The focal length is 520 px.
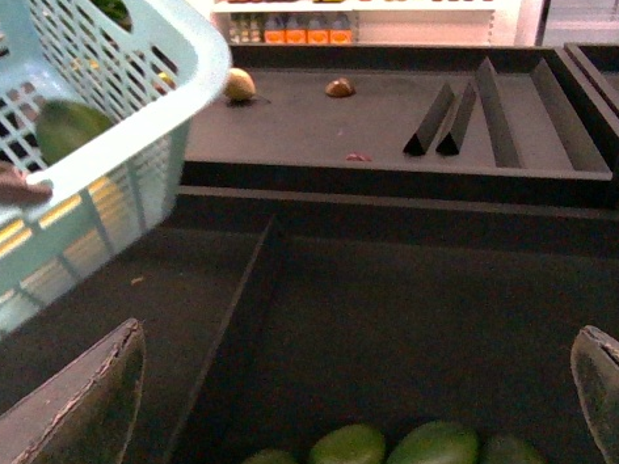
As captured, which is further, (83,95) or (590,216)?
(590,216)

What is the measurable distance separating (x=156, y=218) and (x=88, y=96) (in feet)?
0.457

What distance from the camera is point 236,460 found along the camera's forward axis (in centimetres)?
51.8

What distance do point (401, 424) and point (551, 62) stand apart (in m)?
1.184

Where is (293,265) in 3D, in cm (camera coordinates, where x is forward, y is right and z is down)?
(78.8, -2.5, 5.0)

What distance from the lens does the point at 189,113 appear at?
271mm

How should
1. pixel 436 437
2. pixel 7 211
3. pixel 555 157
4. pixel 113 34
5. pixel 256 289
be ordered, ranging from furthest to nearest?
pixel 555 157 → pixel 256 289 → pixel 436 437 → pixel 113 34 → pixel 7 211

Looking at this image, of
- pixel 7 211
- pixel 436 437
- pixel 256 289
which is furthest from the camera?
pixel 256 289

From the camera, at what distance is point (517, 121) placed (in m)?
1.184

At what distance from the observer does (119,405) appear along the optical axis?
8.8 cm

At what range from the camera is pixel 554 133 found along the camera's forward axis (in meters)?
1.127

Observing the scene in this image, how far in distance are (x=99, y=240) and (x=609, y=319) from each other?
2.097 ft

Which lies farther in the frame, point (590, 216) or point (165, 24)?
point (590, 216)

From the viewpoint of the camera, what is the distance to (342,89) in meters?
1.359

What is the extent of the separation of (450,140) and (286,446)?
29.98 inches

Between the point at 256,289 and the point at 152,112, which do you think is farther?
the point at 256,289

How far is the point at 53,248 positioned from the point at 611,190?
791mm

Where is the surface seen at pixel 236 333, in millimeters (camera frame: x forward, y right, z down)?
(615, -85, 119)

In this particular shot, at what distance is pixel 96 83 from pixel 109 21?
74 mm

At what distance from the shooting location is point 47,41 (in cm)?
45.0

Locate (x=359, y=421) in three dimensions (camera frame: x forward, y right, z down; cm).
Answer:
(55.5, 5.3, 20.1)

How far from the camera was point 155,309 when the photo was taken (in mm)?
708

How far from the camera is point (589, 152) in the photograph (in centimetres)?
98.2
